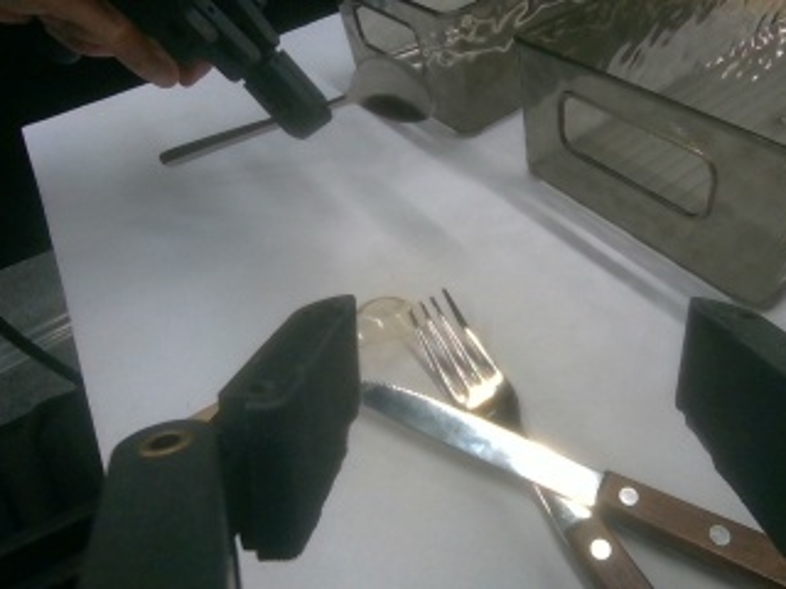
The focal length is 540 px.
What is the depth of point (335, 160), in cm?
33.9
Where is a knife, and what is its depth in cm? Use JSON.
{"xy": [733, 546], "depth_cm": 15.5}
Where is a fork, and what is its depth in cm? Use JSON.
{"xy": [477, 386], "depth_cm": 21.3}
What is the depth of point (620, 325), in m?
0.226
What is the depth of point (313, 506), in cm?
7.5
